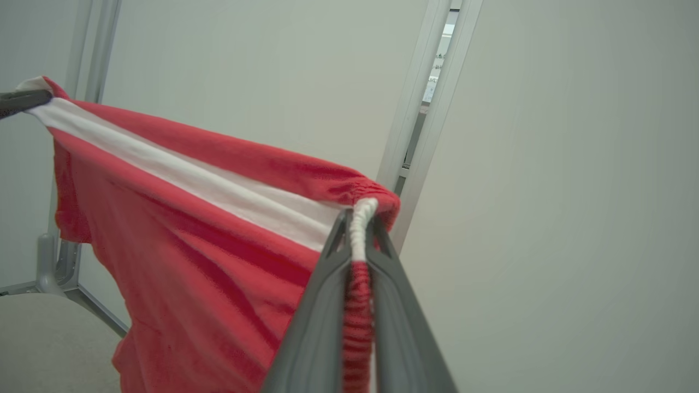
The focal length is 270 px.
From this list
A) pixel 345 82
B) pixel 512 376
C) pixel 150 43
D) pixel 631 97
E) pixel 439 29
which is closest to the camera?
pixel 631 97

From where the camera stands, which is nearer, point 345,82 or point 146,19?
point 345,82

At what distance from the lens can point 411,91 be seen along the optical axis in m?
0.478

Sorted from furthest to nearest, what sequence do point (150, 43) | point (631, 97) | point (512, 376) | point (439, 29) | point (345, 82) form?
point (150, 43)
point (345, 82)
point (439, 29)
point (512, 376)
point (631, 97)

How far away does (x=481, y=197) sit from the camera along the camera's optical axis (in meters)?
0.435

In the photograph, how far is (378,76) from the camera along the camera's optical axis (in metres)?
0.501

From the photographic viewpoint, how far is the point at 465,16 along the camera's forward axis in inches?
17.55

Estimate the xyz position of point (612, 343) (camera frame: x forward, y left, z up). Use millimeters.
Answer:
(366, -372, -209)

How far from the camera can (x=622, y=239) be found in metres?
0.366

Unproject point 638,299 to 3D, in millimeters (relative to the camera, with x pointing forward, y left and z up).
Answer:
(357, -400, -145)

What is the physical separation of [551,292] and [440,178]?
0.773 feet

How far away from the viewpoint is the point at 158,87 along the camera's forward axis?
71.4 centimetres

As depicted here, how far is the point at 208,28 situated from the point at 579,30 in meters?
0.761

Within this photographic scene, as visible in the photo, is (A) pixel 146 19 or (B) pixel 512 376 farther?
(A) pixel 146 19

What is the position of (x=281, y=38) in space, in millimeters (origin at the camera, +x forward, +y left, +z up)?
(578, 148, 340)

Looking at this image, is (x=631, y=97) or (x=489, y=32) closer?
(x=631, y=97)

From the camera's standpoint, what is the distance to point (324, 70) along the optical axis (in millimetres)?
541

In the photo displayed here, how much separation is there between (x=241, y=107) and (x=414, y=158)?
1.340ft

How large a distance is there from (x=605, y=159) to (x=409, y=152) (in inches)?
11.01

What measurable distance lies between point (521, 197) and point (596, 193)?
96mm

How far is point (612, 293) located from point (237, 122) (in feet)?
2.428

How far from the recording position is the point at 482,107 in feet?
1.437

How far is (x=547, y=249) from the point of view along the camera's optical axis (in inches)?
15.76
